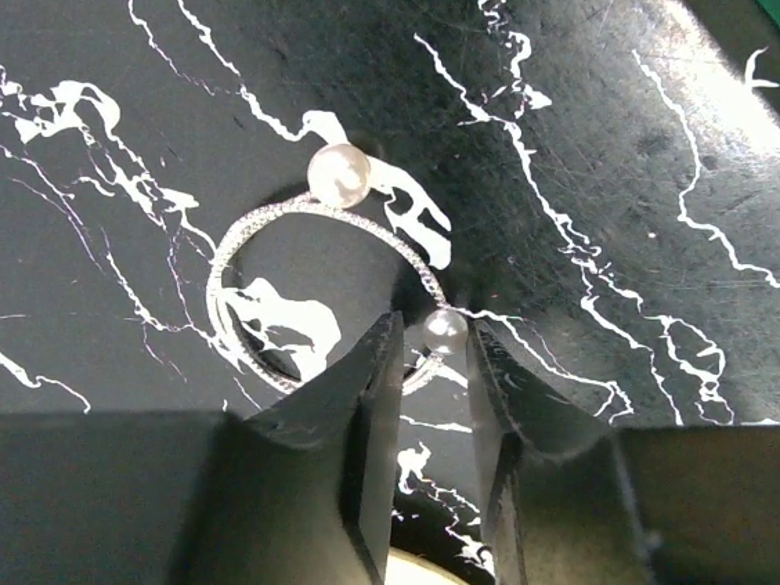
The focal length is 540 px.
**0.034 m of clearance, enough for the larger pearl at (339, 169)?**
yep

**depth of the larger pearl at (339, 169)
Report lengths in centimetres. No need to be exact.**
The camera is 13 cm from the larger pearl at (339, 169).

